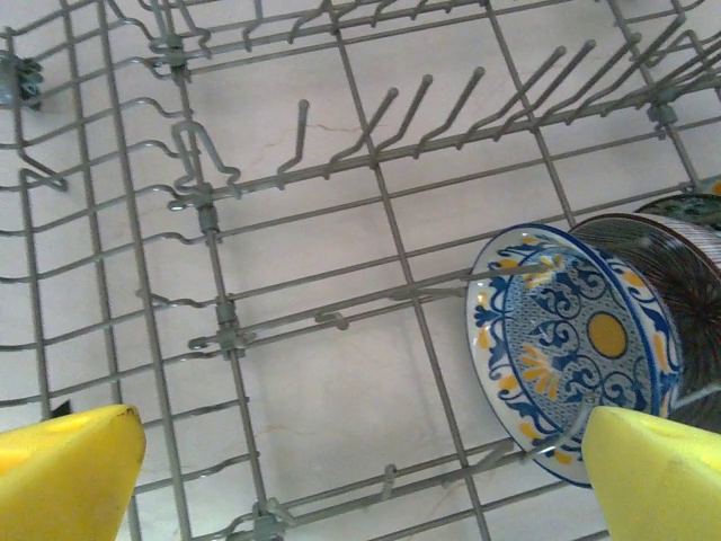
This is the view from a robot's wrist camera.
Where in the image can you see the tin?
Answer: Not in frame
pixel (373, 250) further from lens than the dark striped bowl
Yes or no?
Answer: Yes
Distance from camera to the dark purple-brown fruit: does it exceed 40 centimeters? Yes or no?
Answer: Can't see any dark purple-brown fruit
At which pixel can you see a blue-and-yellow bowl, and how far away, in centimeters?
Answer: (573, 338), 24.5 centimeters
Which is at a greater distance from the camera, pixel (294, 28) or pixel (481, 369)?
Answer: Pixel (294, 28)
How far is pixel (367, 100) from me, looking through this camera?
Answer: ~30.5 centimeters
